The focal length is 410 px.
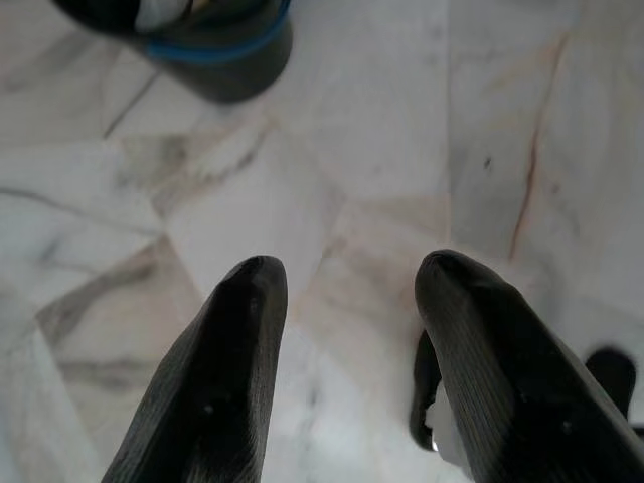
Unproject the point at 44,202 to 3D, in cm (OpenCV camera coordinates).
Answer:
(-59.8, -7.9, 86.0)

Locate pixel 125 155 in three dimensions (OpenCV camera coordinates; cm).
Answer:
(-40.9, -17.2, 82.7)

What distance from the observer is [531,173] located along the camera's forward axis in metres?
0.675

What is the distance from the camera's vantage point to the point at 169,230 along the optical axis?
783 mm

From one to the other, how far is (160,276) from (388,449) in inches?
20.37

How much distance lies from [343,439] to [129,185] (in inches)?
24.81

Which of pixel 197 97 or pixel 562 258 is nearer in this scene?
pixel 562 258

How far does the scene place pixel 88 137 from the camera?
0.849 m

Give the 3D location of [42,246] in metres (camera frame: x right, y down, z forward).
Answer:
(-0.598, 0.012, 0.855)

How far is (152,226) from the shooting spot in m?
0.794

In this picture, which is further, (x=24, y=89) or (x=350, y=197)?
(x=24, y=89)

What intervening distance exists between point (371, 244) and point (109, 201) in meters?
0.540

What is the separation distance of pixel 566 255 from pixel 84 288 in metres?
0.901

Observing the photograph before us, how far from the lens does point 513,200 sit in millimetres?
676

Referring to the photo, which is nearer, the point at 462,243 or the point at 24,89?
the point at 462,243

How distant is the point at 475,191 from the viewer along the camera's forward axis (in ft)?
2.245

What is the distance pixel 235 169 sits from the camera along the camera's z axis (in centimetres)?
75.9

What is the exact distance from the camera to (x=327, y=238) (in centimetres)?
71.8

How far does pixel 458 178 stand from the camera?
27.15 inches

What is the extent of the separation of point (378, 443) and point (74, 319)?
642 mm

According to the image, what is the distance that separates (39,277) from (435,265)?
0.983 m
